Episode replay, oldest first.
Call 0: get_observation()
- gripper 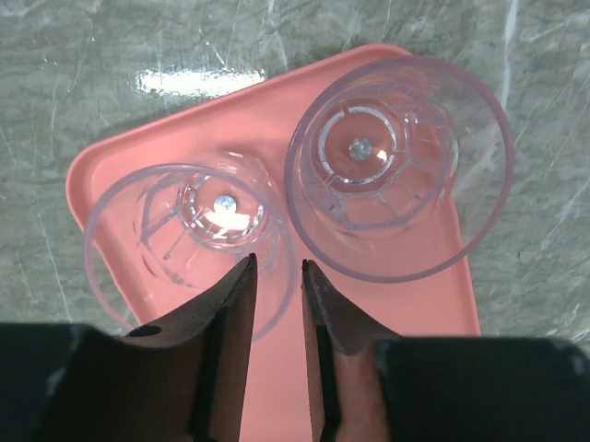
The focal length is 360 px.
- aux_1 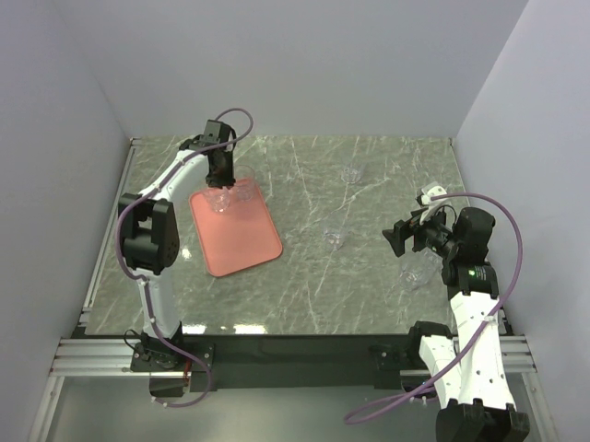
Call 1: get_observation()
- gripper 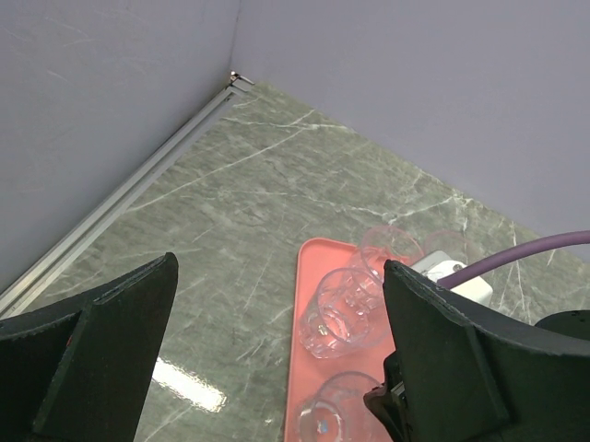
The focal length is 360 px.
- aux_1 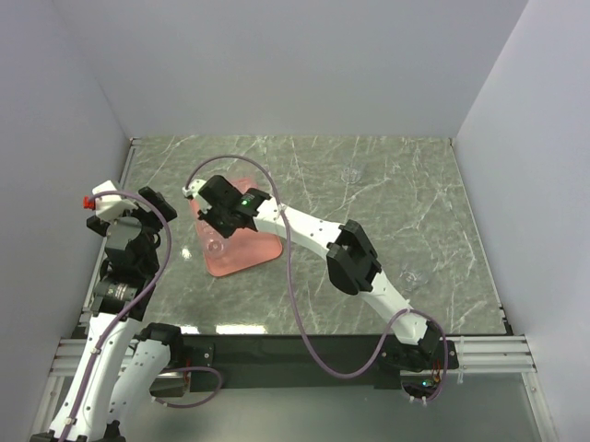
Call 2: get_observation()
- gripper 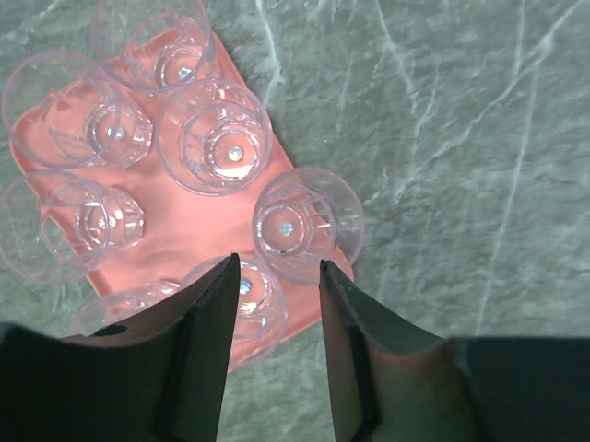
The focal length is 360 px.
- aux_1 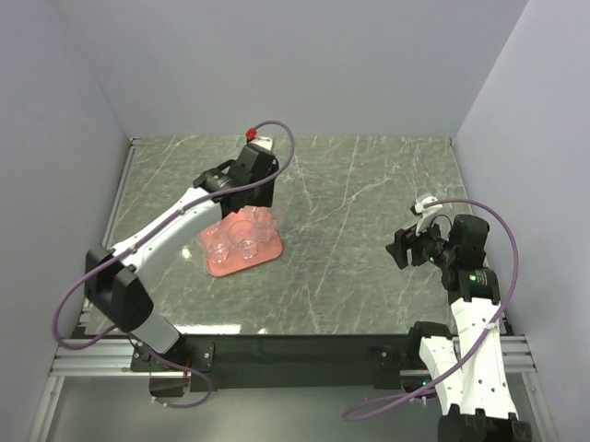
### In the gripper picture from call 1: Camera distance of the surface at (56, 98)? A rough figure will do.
335 mm

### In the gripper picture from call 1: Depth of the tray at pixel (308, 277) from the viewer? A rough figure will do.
469 mm

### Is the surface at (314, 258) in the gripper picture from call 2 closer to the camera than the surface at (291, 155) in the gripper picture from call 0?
no

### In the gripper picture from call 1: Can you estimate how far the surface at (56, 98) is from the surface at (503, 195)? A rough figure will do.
669 mm

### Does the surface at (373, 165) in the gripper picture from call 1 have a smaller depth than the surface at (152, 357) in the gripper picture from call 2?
no

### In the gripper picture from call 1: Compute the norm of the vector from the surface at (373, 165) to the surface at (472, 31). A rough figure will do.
238 mm

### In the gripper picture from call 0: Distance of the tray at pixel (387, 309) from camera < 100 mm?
no

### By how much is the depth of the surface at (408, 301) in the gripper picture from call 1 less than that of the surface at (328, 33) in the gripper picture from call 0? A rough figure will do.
79 mm

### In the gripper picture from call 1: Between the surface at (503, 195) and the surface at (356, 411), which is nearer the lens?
the surface at (356, 411)

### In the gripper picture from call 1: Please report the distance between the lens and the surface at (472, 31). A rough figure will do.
482 mm

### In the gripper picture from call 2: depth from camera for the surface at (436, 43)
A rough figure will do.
345 mm

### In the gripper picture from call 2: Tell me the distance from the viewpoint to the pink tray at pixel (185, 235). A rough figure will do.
349 mm

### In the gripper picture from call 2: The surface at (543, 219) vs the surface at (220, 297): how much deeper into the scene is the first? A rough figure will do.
246 mm

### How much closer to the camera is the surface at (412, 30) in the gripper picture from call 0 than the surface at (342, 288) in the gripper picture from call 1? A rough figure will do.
277 mm

